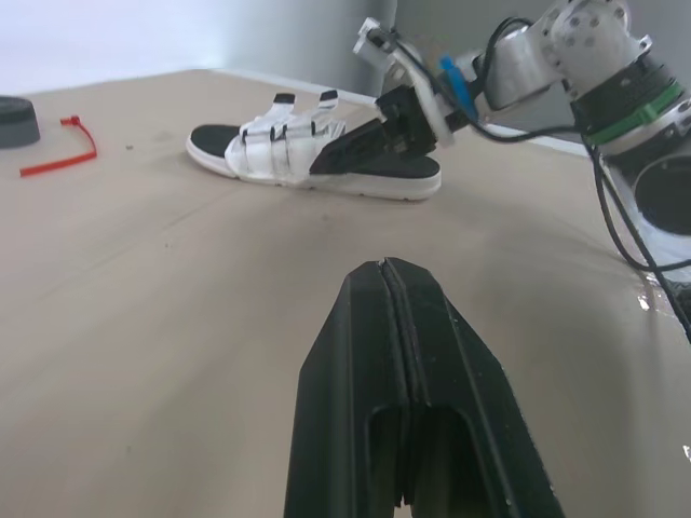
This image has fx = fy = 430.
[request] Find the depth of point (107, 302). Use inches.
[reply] 9.8 inches
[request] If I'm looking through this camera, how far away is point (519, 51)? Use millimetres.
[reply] 317 millimetres
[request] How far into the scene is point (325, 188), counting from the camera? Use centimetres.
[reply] 41.1 centimetres
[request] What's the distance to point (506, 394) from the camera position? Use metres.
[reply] 0.061 metres
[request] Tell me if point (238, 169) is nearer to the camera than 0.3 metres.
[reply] no
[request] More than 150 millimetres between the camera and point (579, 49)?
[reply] yes
